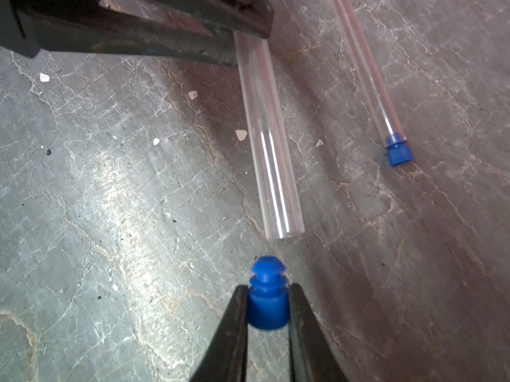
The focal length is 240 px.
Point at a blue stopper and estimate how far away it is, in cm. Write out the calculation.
Pixel: (267, 300)
Edge pixels: (249, 293), (288, 293)
Apparent size = 288 - 249 = 39 px
True size ≈ 1.4 cm
Depth = focal length × true size / apparent size = 240 × 1.4 / 39 = 8.6 cm
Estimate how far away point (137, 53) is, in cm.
9.9
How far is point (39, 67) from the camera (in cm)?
19.5
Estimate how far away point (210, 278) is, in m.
0.166
